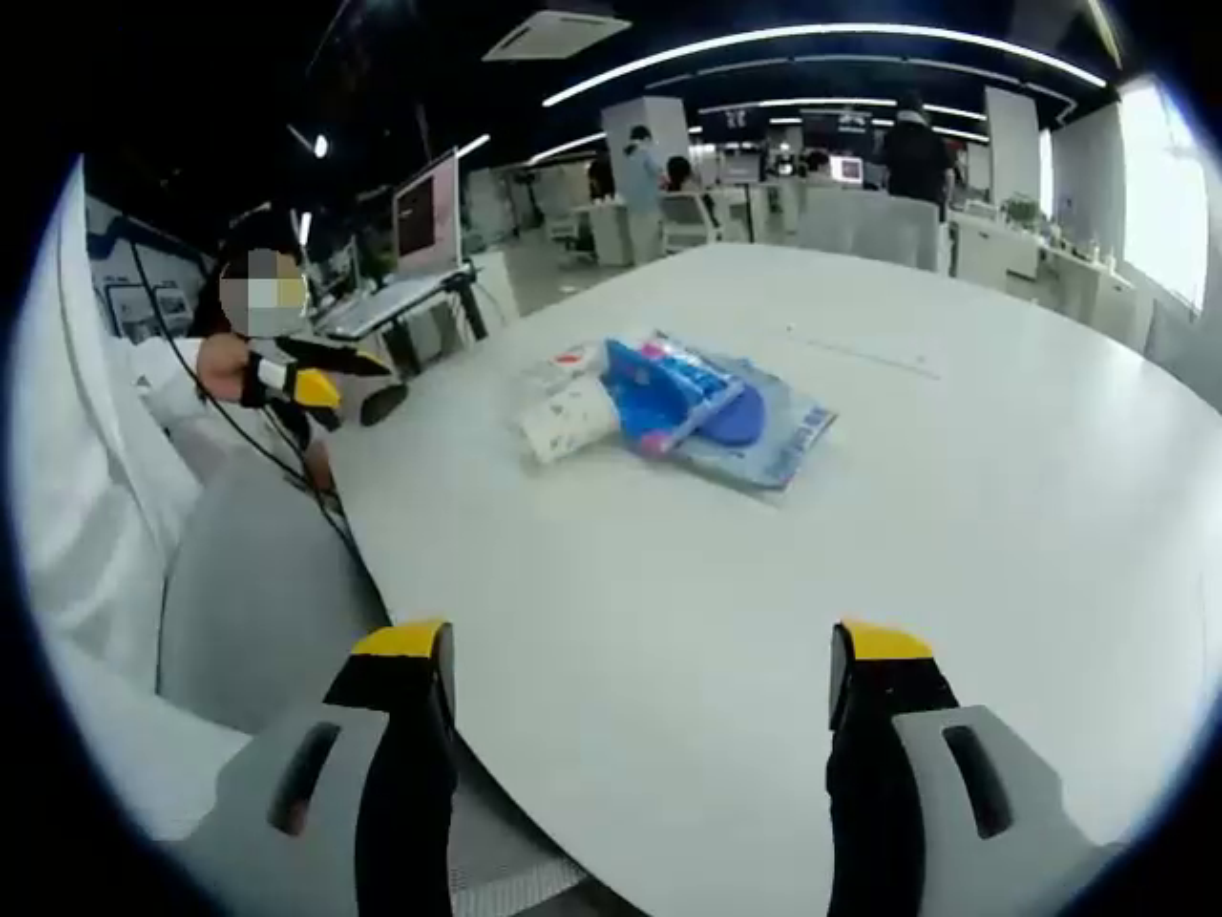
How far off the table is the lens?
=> Roughly 23.4 cm.
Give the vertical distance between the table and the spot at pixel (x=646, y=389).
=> Roughly 4.3 cm.
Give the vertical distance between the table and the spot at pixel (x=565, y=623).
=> Roughly 0.0 cm.
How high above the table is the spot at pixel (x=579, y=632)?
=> Roughly 0.0 cm.
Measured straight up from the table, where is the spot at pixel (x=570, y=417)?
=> Roughly 4.8 cm.
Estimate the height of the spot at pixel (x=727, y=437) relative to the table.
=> Roughly 2.0 cm.
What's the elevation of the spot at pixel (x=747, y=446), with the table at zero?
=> Roughly 1.6 cm.
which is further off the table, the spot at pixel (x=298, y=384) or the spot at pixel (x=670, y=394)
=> The spot at pixel (x=298, y=384).
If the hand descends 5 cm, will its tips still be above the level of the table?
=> Yes.
